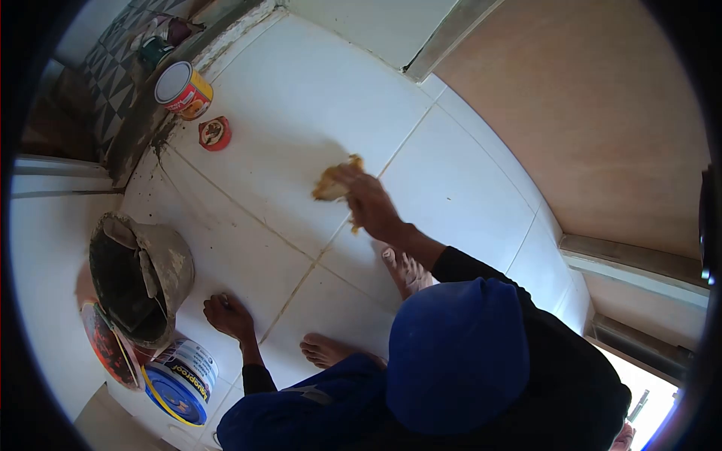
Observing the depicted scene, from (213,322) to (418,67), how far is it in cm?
79.5

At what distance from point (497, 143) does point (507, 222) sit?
0.777 feet

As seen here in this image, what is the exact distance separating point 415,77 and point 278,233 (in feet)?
1.66

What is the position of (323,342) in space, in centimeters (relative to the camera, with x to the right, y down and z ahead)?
(-10.2, 29.2, 50.9)

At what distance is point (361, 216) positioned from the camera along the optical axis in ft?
1.42

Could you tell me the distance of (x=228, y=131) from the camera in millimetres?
414

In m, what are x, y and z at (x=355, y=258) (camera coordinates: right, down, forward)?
(-0.021, 0.079, 0.518)

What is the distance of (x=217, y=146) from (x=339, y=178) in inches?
11.42

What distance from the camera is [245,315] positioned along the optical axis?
17.81 inches

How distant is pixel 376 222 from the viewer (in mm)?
424

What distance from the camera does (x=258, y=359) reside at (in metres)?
0.42

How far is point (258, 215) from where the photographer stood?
0.48 meters

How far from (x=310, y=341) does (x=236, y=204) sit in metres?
0.37

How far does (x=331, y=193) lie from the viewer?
40.9cm

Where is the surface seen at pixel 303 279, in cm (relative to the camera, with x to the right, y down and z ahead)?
(-14.4, 13.0, 51.3)

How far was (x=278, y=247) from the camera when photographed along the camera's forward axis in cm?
49.3

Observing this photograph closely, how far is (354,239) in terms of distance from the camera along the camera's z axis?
0.51m
